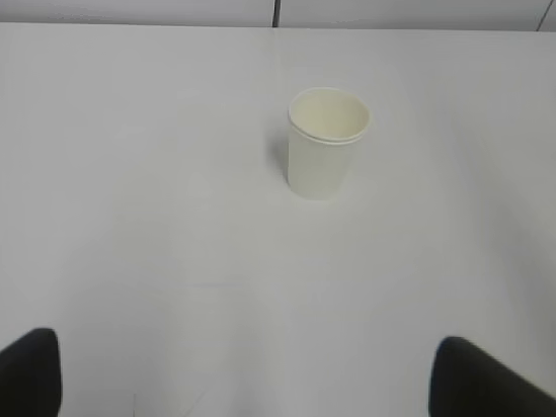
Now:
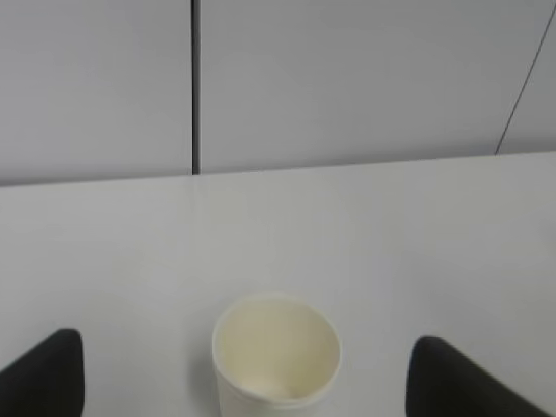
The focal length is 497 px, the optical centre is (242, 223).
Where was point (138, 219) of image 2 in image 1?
[231, 55]
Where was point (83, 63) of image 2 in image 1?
out of view
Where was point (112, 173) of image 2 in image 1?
[210, 22]
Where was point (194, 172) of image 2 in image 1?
[274, 26]
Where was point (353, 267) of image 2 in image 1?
[392, 101]
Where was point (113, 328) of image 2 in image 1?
[216, 120]
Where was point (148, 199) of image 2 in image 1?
[238, 43]
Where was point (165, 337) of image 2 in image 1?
[251, 129]
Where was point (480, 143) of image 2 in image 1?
[523, 20]
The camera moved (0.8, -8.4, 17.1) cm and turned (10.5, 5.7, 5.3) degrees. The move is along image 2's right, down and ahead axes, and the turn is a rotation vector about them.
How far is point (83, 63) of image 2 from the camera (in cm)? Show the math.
Match in image 1: out of view, so can't triangulate
Estimated depth ≈ 45.7 cm
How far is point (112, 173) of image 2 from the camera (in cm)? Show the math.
Match in image 1: (210, 22)
Lens distortion: small
Corrected for the turn = (210, 22) rotated by (-10.5, -5.7, -5.3) degrees = (149, 126)
Parallax in y = 126 − 173 = -47 px
Pixels from centre = 126 − 223 = -97 px
Depth = (focal length × move down − pixels from centre × move ahead) / parallax = (497 × (-8.4) − (-97) × 17.1) / (-47) = (-4174.8 − (-1658.7)) / (-47) = -2516.1 / (-47) = 53.5 cm
